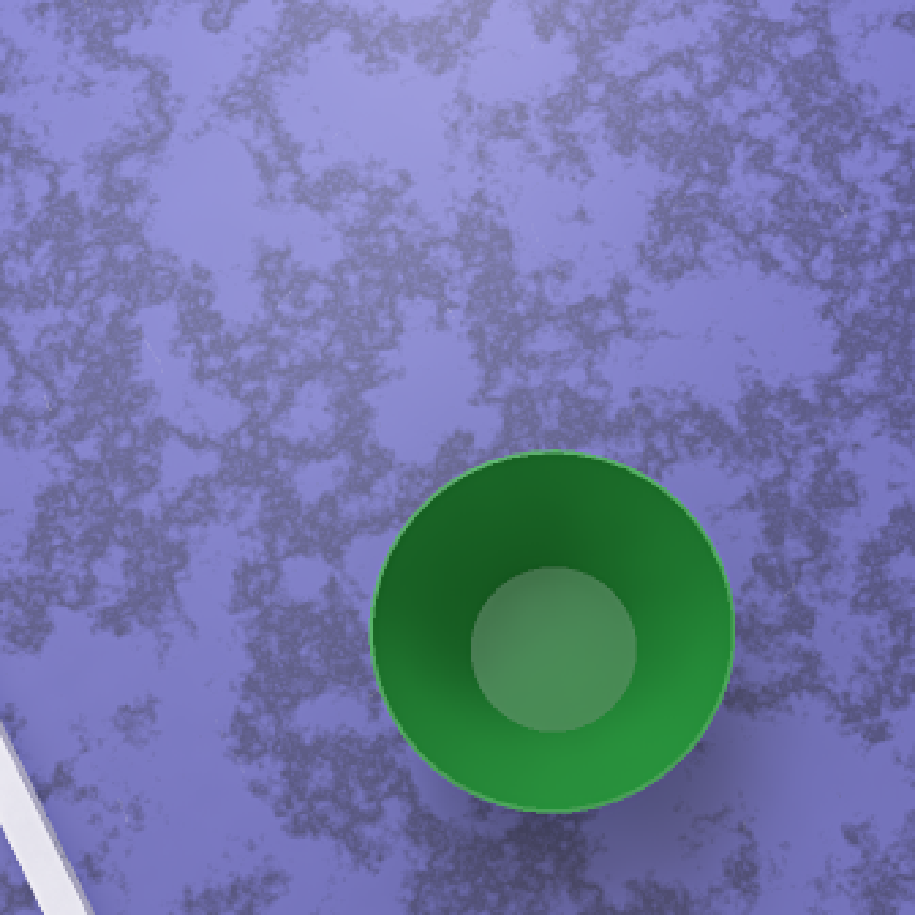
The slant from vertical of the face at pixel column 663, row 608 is 29°.
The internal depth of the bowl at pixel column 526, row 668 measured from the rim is 3.2 inches.
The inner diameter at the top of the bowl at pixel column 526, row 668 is 6.6 inches.
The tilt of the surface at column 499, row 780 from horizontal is 65°.
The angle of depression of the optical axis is 74°.
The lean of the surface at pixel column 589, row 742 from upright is 30°.
